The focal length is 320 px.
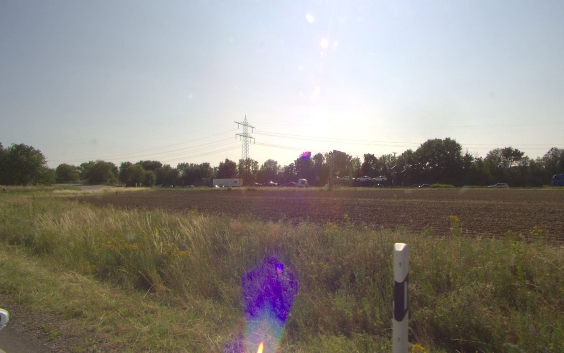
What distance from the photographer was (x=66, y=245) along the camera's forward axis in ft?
23.8

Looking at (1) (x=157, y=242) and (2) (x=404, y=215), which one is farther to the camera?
(2) (x=404, y=215)

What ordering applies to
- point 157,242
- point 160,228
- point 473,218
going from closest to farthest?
point 157,242 < point 160,228 < point 473,218

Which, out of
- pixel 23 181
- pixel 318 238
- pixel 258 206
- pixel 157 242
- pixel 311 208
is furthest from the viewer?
pixel 23 181

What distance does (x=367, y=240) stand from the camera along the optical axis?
578 centimetres

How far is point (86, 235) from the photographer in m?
7.76

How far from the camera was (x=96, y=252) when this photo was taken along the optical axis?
7256 millimetres

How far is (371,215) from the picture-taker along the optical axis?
40.5 ft

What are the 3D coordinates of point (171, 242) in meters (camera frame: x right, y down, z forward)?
(-2.44, 1.40, 7.03)

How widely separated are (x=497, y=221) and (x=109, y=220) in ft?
39.8

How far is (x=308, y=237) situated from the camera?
6.34 metres

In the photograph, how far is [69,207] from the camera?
12874mm

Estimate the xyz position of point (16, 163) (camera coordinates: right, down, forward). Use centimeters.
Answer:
(-6207, -282, 7618)

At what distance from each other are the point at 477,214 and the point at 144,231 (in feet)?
39.5

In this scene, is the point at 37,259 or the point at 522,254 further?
the point at 37,259

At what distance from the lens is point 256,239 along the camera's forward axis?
699cm

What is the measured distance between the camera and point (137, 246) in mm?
7383

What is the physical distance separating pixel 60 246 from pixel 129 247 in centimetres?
187

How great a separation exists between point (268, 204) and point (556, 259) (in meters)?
15.4

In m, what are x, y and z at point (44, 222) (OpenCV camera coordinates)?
(-7.71, 1.45, 10.46)

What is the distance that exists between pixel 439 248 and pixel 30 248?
10.3m

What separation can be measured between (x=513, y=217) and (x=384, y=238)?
8.66 meters
